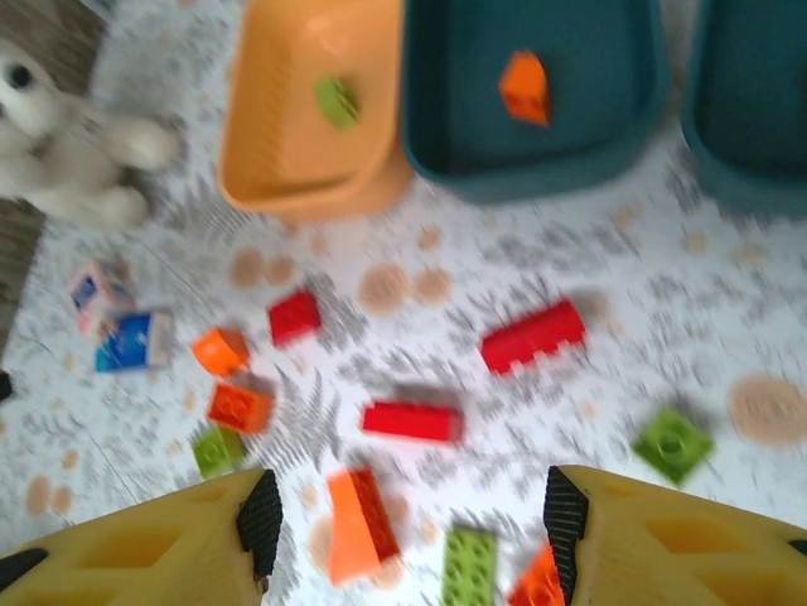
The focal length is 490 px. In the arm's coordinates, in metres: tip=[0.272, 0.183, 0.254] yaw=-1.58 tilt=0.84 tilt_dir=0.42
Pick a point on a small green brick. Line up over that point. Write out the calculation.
Small green brick: pixel (671, 445)
Where the gripper would land: (575, 465)
Error right in the picture ≈ 0.054 m
Error up in the picture ≈ 0.010 m
Picture right, in the arm's axes = (cos(yaw), sin(yaw)) = (cos(-1.58), sin(-1.58)) = (-0.009, -1.000)
Picture up, in the arm's axes = (-sin(yaw), cos(yaw)) = (1.000, -0.009)
Move = error right · picture right + error up · picture up = 0.054 · (-0.009, -1.000) + 0.010 · (1.000, -0.009) = (0.010, -0.054) m
New position = tip + move = (0.272, 0.183) + (0.010, -0.054) = (0.282, 0.129) m
Length of the move = √(0.010² + (-0.054)²) = 0.055 m
Lined up before moving (within 0.02 m)? 0.055 ≥ 0.02, so no
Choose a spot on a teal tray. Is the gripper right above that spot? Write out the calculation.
Teal tray: pixel (600, 51)
Where the gripper would land: (575, 465)
Error right in the picture ≈ 0.052 m
Error up in the picture ≈ 0.286 m
Picture right, in the arm's axes = (cos(yaw), sin(yaw)) = (cos(-1.58), sin(-1.58)) = (-0.009, -1.000)
Picture up, in the arm's axes = (-sin(yaw), cos(yaw)) = (1.000, -0.009)
Move = error right · picture right + error up · picture up = 0.052 · (-0.009, -1.000) + 0.286 · (1.000, -0.009) = (0.286, -0.055) m
New position = tip + move = (0.272, 0.183) + (0.286, -0.055) = (0.558, 0.128) m
Length of the move = √(0.286² + (-0.055)²) = 0.291 m
Lined up (within 0.02 m)? 0.291 ≥ 0.02, so no
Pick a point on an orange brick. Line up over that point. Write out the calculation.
Orange brick: pixel (240, 409)
Where the gripper would land: (575, 465)
Error right in the picture ≈ -0.252 m
Error up in the picture ≈ 0.046 m
Picture right, in the arm's axes = (cos(yaw), sin(yaw)) = (cos(-1.58), sin(-1.58)) = (-0.009, -1.000)
Picture up, in the arm's axes = (-sin(yaw), cos(yaw)) = (1.000, -0.009)
Move = error right · picture right + error up · picture up = -0.252 · (-0.009, -1.000) + 0.046 · (1.000, -0.009) = (0.048, 0.252) m
New position = tip + move = (0.272, 0.183) + (0.048, 0.252) = (0.320, 0.435) m
Length of the move = √(0.048² + 0.252²) = 0.257 m
Lined up before moving (within 0.02 m)? 0.257 ≥ 0.02, so no
